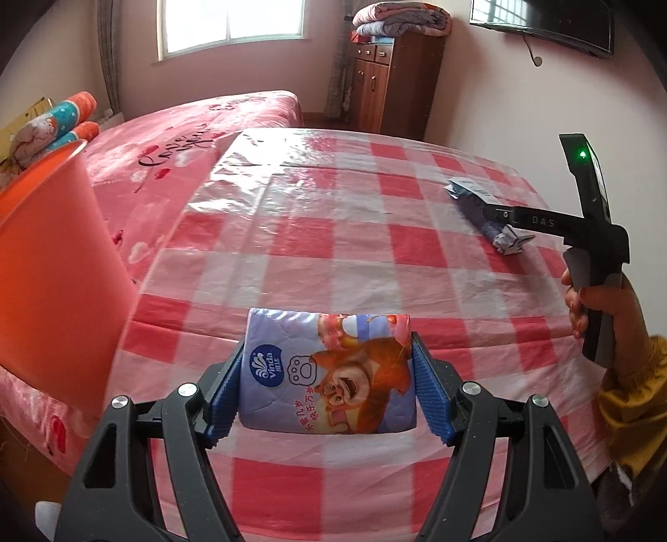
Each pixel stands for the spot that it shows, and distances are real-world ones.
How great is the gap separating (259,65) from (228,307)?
250.2 cm

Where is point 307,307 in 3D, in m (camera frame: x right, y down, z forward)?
(-0.017, 0.027, 0.192)

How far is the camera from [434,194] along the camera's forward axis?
30.8 centimetres

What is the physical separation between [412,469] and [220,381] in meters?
0.132

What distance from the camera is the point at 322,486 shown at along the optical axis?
0.370 feet

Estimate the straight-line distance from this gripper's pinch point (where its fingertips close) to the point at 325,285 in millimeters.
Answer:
79

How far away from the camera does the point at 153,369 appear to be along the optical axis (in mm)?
146

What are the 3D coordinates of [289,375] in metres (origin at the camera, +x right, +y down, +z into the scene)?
(-0.015, 0.039, 0.091)

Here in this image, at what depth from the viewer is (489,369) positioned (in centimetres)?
16.4

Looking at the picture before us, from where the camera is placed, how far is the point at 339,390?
90 millimetres

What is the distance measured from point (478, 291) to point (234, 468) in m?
0.244

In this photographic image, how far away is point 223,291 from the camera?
196 millimetres

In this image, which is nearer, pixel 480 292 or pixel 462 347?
pixel 462 347

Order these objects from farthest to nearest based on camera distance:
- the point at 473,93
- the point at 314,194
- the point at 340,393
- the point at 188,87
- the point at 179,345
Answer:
the point at 188,87
the point at 473,93
the point at 314,194
the point at 179,345
the point at 340,393

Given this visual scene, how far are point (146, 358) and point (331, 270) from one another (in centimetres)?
17.0

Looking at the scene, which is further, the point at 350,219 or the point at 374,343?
the point at 350,219

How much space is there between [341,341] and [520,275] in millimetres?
251

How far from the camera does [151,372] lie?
145 mm

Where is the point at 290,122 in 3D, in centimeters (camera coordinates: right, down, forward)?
(-15.0, -57.0, 85.0)

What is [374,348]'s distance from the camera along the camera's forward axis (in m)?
0.099

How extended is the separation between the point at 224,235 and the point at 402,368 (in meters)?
0.207

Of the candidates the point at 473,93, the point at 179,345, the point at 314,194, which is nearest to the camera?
the point at 179,345

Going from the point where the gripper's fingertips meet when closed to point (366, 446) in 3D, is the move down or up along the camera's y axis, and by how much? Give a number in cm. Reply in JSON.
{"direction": "down", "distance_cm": 7.4}

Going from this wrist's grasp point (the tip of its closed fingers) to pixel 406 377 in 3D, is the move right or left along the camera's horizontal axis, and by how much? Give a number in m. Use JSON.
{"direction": "right", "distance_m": 0.031}

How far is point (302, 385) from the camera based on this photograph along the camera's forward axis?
0.090 metres

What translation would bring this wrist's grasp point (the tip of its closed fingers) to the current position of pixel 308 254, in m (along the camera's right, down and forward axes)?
(-0.019, -0.051, 0.096)

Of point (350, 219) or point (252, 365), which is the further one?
point (350, 219)
